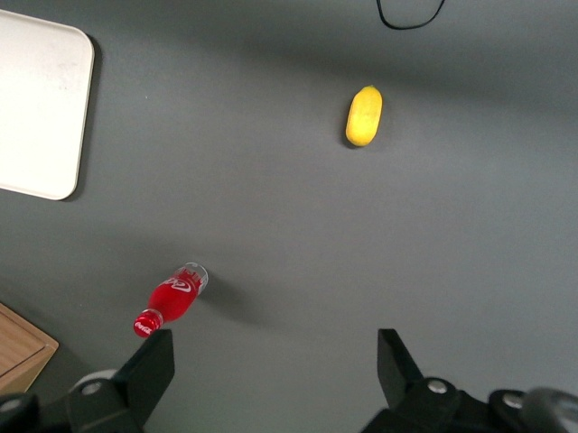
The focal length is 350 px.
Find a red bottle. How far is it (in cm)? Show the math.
Pixel: (172, 298)
Opposite edges: (156, 287), (183, 314)
Size in pixels = √((183 - 156)² + (314 - 287)²) = 38 px
True size ≈ 5.2 cm
Depth = focal length × true size / size in pixels = 350 × 5.2 / 38 = 47.9 cm
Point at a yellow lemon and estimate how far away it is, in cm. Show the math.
Pixel: (364, 115)
Opposite edges: (355, 146), (373, 85)
Size in pixels = √((373 - 355)² + (146 - 85)²) = 64 px
True size ≈ 9.3 cm
Depth = focal length × true size / size in pixels = 350 × 9.3 / 64 = 50.9 cm
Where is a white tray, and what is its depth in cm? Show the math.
Pixel: (41, 104)
Opposite edges: (47, 21), (47, 198)
Size in pixels = 198 - 21 = 177 px
True size ≈ 27.5 cm
Depth = focal length × true size / size in pixels = 350 × 27.5 / 177 = 54.4 cm
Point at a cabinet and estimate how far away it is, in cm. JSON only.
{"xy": [23, 347], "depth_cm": 54.9}
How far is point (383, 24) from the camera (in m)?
0.533
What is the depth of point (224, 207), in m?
0.572
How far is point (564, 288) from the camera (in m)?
0.594
